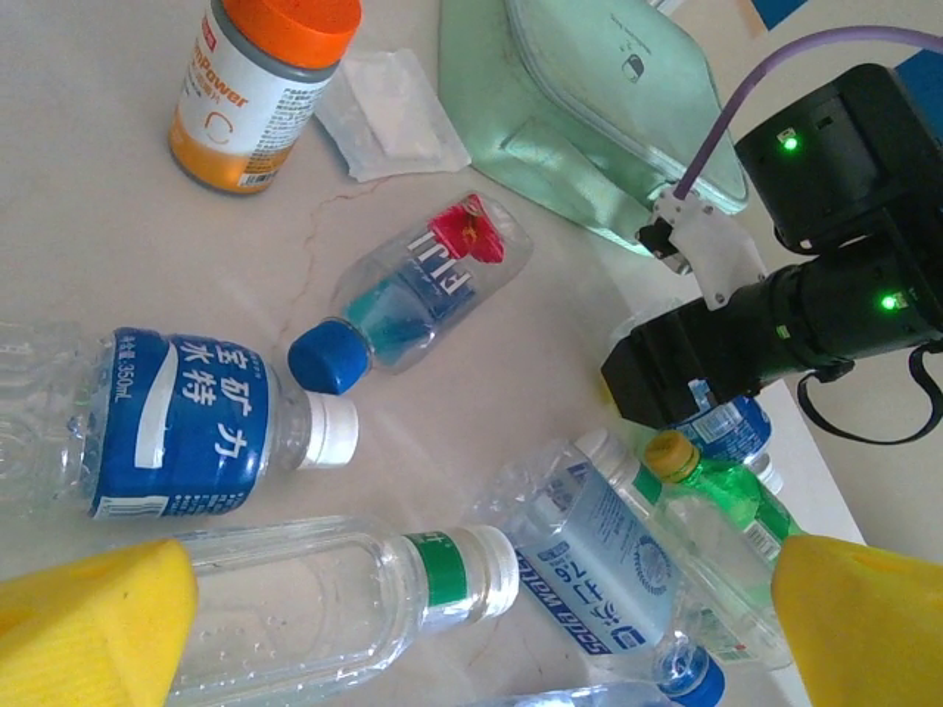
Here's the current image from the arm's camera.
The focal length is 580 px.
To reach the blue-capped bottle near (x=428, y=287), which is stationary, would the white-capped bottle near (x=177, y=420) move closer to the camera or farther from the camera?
Farther
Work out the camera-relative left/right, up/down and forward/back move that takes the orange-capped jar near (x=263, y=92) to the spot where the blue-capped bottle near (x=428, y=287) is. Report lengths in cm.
6.4 cm right / 7.5 cm down / 4.1 cm forward
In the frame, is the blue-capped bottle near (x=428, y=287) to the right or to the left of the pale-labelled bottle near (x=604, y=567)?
Left
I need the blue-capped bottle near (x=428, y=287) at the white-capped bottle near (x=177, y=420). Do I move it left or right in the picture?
Left
